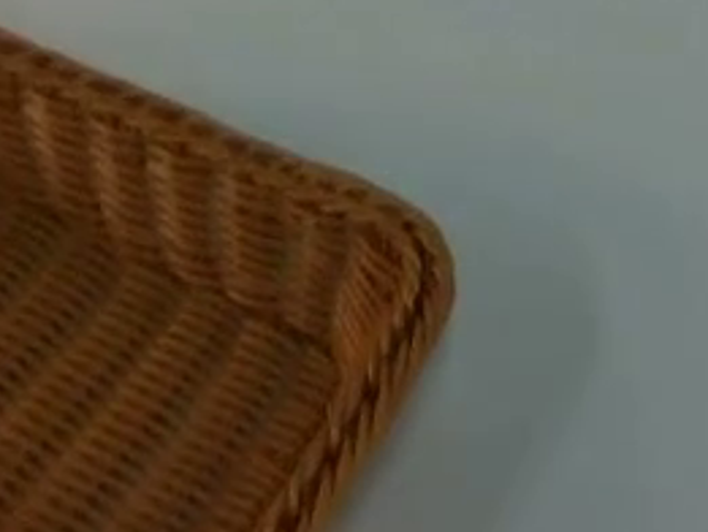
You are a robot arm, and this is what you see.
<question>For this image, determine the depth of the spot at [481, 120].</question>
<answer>It's roughly 60.6 cm from the lens.</answer>
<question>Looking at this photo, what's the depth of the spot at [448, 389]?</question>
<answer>Roughly 53.8 cm from the viewpoint.</answer>
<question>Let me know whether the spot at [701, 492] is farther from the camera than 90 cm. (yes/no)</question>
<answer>no</answer>
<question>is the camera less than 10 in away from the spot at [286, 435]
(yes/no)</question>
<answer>no</answer>
